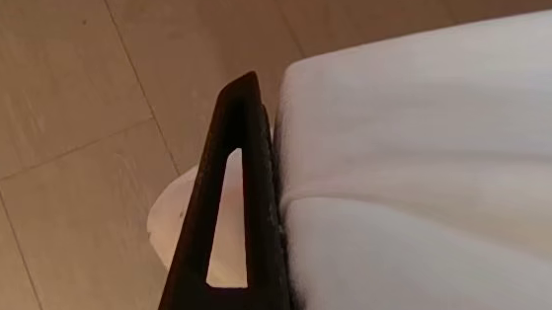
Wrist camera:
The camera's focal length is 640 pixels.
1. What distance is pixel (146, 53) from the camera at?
74.6 centimeters
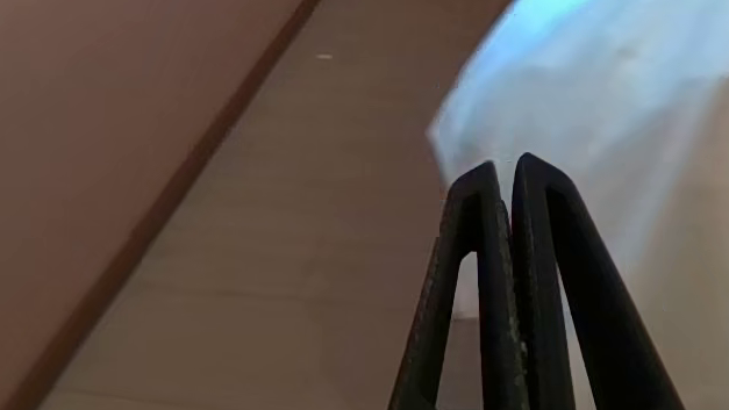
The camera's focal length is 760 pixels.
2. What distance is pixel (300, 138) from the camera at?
146.1 centimeters
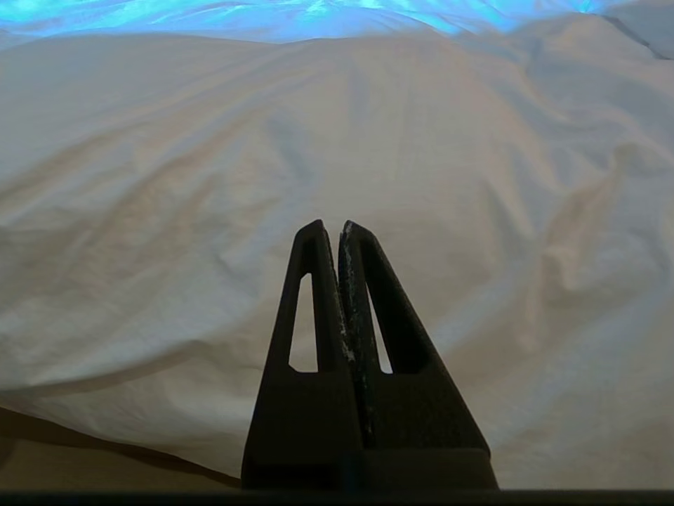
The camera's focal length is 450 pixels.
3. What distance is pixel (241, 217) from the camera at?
35.9 centimeters
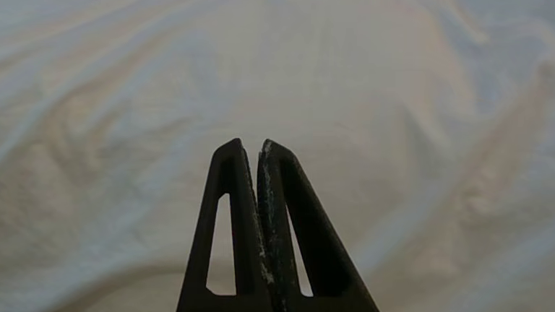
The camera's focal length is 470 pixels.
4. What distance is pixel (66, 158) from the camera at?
35.8 centimeters
